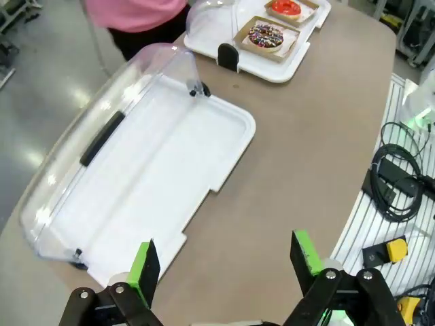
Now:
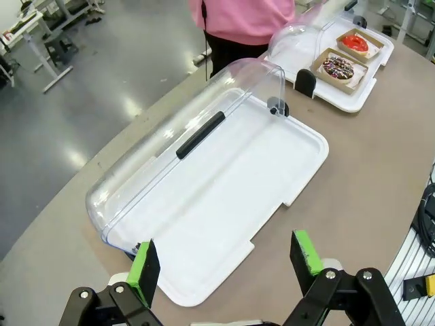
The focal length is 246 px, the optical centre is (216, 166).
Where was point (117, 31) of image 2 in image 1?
[56, 25]
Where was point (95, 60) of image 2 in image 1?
[37, 58]
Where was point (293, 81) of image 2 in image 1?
[215, 57]
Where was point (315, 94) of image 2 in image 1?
[239, 67]
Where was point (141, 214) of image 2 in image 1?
[79, 219]
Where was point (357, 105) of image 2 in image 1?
[287, 74]
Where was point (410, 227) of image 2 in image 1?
[363, 194]
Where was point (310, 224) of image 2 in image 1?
[243, 207]
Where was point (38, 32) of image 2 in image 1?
out of view
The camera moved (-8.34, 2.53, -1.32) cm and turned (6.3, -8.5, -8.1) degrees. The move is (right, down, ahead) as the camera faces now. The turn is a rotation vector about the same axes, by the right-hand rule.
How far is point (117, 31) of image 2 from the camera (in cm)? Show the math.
Match in image 1: (56, 25)
Lens distortion: too large to triangulate
Depth by eye ≈ 279.5 cm
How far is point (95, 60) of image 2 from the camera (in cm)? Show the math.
Match in image 1: (37, 58)
Lens distortion: too large to triangulate
Depth by eye ≈ 252.8 cm
